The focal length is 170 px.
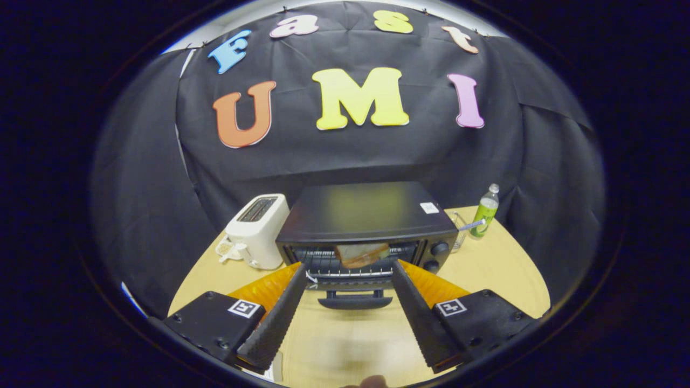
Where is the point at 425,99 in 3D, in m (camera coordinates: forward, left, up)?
(0.537, -0.302, 0.446)

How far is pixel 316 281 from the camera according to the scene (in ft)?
1.123

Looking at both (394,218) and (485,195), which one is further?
(485,195)

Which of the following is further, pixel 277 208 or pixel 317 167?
pixel 317 167

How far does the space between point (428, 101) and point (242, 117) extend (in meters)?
0.747

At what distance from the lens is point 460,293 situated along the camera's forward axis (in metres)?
0.075

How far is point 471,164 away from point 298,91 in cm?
80.2

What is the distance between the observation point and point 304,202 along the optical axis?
1.216ft

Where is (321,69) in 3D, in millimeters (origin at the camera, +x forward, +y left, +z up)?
(488, 113, 569)

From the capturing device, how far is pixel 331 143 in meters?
0.599

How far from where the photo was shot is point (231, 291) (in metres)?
0.300

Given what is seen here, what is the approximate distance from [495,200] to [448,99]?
50.6 cm

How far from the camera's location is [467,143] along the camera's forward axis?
1.936ft

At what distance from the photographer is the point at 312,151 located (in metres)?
0.603

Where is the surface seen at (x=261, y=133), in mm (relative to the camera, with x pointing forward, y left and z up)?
(558, 339, 277)

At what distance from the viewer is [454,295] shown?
0.246 ft

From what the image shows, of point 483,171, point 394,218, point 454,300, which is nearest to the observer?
point 454,300

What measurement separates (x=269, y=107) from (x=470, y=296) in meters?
0.751

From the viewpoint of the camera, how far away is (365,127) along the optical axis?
584mm

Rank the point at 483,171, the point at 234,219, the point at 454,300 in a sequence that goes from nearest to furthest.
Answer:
the point at 454,300 → the point at 234,219 → the point at 483,171

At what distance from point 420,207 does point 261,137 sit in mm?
603

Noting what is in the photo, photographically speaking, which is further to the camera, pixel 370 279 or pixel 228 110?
pixel 228 110

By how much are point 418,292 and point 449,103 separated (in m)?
0.772
